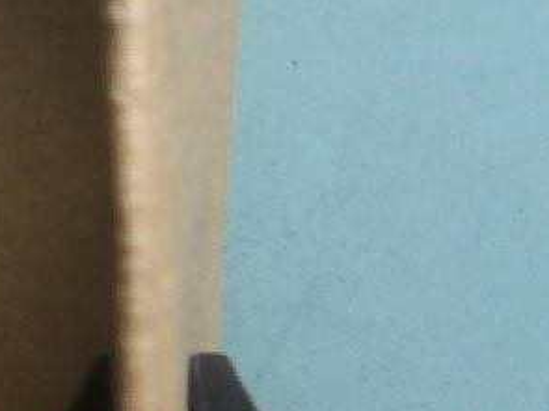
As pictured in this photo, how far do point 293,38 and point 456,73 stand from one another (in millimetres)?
69

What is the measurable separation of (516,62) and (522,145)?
0.117ft

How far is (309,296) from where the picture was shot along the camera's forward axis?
0.364m

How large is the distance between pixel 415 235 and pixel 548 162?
6.4cm

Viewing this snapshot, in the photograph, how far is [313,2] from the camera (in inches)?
15.14

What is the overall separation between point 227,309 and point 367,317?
0.055 meters

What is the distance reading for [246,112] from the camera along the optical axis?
37.1 centimetres

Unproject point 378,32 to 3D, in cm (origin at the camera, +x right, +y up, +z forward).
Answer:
(4.3, 7.2, 38.8)

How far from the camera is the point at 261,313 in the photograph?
14.15 inches

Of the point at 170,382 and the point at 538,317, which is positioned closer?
the point at 170,382

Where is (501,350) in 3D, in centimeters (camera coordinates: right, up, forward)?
(8.7, -5.6, 37.7)

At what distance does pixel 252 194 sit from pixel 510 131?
4.37 inches

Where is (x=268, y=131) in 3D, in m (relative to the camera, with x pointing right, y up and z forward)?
(-0.002, 0.030, 0.372)

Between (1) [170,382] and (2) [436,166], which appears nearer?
(1) [170,382]

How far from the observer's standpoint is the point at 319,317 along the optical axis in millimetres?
364

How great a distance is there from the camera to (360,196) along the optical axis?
37.5 centimetres

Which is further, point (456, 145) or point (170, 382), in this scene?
point (456, 145)

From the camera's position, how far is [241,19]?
0.376 meters

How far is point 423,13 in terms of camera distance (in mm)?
394

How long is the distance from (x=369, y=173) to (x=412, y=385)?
0.084 metres

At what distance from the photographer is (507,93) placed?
0.396 metres
